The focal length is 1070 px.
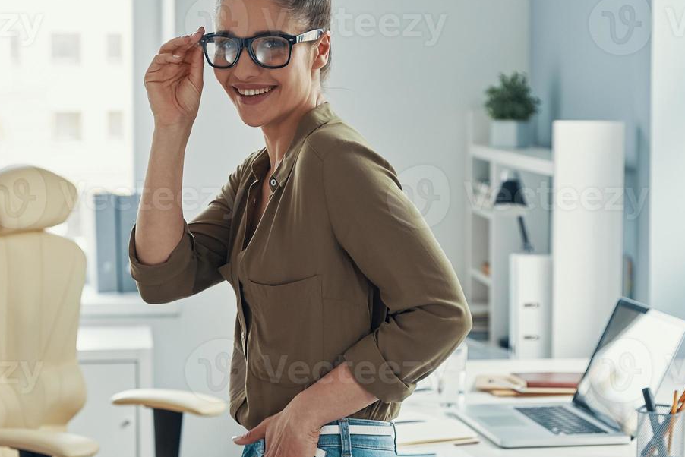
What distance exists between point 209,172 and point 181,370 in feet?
1.99

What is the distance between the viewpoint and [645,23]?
256 cm

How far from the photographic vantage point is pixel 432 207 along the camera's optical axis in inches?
132

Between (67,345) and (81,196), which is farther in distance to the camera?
(81,196)

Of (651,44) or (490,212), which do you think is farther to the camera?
(490,212)

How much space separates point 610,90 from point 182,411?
4.40 feet

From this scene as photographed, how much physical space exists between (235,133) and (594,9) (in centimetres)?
105

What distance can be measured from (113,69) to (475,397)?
5.79ft

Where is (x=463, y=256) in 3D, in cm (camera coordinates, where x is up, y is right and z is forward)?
(-9, 38, 341)

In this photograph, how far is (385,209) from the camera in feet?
3.85

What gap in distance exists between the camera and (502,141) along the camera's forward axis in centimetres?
314

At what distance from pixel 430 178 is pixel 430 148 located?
0.31ft

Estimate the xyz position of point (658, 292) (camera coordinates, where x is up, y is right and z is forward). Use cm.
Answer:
(-15, 74, 255)

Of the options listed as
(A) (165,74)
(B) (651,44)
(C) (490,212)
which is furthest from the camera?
(C) (490,212)

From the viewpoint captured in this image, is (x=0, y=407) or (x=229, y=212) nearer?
(x=229, y=212)

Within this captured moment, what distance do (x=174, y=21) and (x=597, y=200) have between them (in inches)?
51.2

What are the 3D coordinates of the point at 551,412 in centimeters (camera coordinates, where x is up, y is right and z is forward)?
(-36, 41, 215)

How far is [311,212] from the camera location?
1203 millimetres

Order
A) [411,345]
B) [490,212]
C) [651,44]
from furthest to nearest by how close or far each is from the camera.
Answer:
[490,212], [651,44], [411,345]

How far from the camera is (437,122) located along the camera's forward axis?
334cm

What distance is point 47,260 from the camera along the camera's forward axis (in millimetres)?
2474

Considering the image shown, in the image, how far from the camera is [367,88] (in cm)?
327

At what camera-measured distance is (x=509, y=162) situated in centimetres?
297
